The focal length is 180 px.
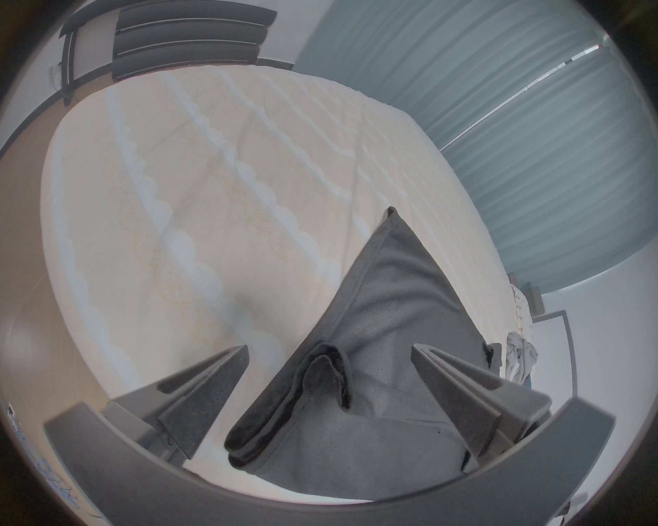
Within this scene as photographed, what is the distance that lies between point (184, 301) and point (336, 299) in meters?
0.108

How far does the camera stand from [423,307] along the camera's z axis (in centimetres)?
19.9

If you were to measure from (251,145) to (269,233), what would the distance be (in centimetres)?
10.1

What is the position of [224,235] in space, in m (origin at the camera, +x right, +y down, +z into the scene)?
(-0.071, -0.019, 0.112)

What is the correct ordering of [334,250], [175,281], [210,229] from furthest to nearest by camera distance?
[334,250] → [210,229] → [175,281]

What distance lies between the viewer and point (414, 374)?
16.0cm

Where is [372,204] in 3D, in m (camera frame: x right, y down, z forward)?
(0.056, -0.075, 0.217)

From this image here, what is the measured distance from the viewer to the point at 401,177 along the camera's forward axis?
1.018 ft

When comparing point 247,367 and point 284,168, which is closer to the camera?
point 247,367

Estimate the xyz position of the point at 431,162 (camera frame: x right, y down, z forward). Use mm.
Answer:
(395, -385, 560)

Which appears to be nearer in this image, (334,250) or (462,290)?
(334,250)

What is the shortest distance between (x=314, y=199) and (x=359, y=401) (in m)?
0.183

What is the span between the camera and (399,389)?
0.143 meters

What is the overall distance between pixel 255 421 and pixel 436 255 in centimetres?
32.1

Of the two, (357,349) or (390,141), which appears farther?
(390,141)

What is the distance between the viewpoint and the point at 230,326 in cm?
9.9

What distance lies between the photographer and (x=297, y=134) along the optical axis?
19.1 centimetres

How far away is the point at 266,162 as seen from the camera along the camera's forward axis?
0.151 metres

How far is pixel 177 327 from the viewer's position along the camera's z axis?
8.1cm

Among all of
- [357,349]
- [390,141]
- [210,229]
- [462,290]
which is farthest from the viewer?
[390,141]

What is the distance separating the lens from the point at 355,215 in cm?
19.1

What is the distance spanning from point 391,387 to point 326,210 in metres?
0.181

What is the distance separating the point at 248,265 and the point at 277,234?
0.035 metres
